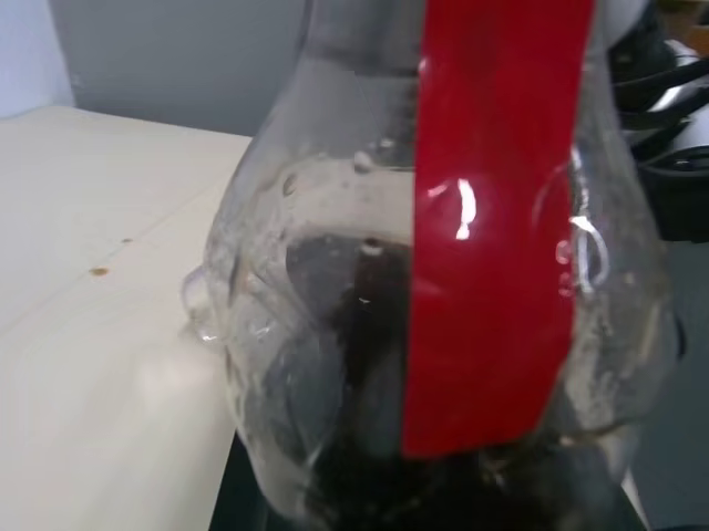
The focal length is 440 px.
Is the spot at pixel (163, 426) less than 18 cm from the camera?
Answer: No.
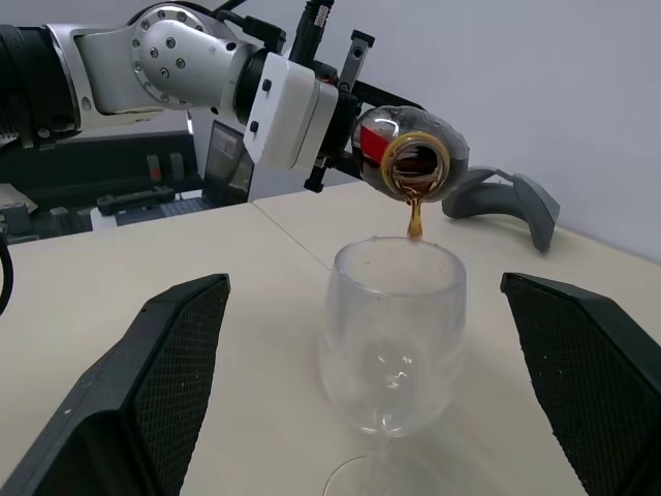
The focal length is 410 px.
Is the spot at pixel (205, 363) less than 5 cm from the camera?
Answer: No.
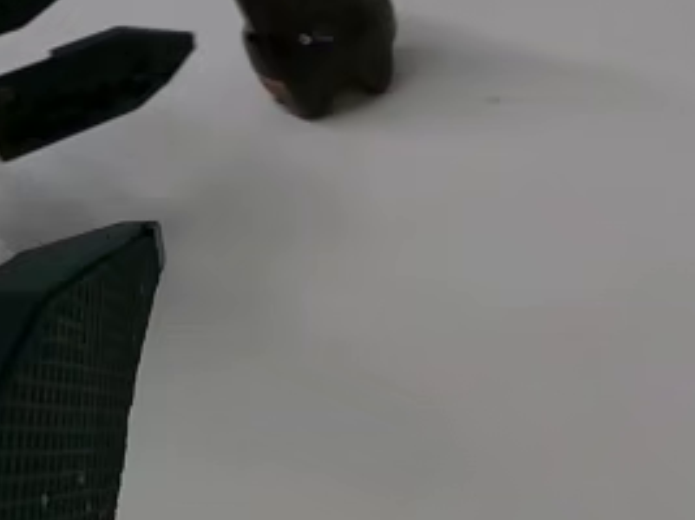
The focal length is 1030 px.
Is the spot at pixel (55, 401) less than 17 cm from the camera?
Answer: Yes.
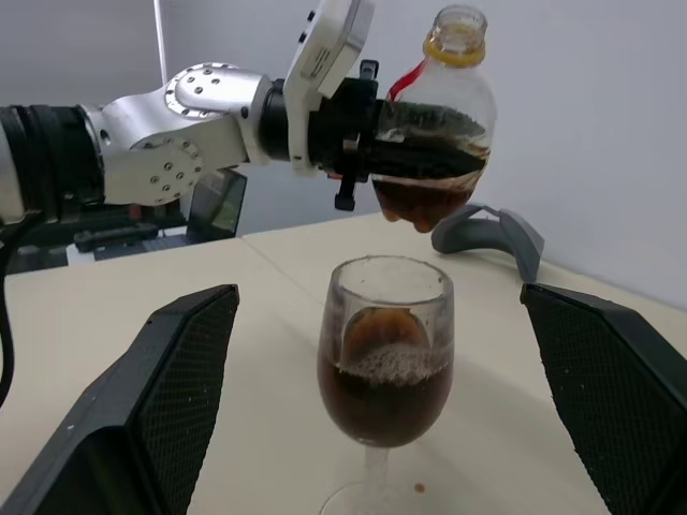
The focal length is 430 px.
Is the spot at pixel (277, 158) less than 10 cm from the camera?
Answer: No.
